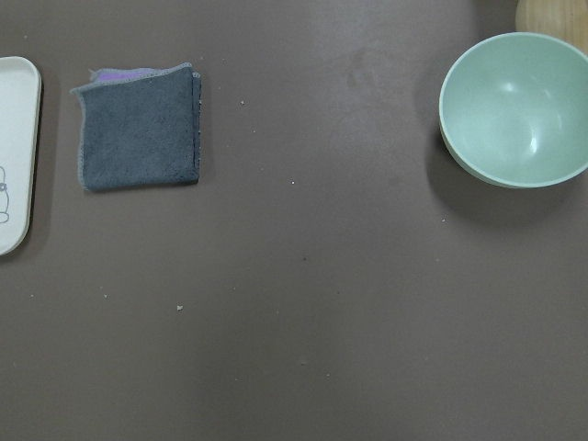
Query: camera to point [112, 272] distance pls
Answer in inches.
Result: 16.5 inches.
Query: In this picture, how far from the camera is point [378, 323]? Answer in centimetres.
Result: 37.9 centimetres.
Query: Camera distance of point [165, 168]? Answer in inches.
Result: 16.6 inches.
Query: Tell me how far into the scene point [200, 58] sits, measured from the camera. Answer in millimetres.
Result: 450 millimetres.
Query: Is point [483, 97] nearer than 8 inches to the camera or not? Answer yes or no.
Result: No.
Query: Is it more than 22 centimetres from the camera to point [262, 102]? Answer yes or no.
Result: Yes.
